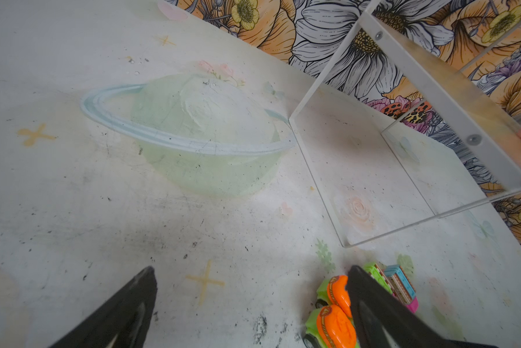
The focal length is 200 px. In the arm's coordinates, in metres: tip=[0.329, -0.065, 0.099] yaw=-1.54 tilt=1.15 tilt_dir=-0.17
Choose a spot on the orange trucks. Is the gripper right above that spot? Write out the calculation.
Orange trucks: pixel (337, 313)
Going straight down, the gripper lands at: (207, 299)
Offset right in the picture ≈ 0.099 m
Offset up in the picture ≈ -0.009 m
Picture right, in the arm's axes = (cos(yaw), sin(yaw)) = (cos(-1.54), sin(-1.54)) = (0.031, -1.000)
Picture up, in the arm's axes = (-sin(yaw), cos(yaw)) = (1.000, 0.031)
Move = offset right × picture right + offset up × picture up = 0.099 × (0.031, -1.000) + (-0.009) × (1.000, 0.031) = (-0.006, -0.099) m
Target = tip + move = (0.329, -0.065) + (-0.006, -0.099) = (0.323, -0.164) m
Distance to move = √((-0.006)² + (-0.099)²) = 0.099 m
Lined up (within 0.02 m)? 0.099 ≥ 0.02, so no
